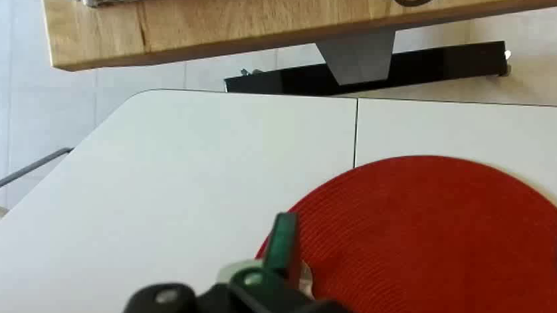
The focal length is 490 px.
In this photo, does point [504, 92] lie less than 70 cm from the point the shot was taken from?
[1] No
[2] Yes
[1]
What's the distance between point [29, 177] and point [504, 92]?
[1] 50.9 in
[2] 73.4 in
[1]
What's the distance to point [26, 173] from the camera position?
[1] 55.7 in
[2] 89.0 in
[1]
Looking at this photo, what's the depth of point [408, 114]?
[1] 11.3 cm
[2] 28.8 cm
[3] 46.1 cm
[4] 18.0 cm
[3]
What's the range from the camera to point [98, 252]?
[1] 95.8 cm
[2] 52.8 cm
[2]
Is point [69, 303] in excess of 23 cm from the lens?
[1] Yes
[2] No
[1]
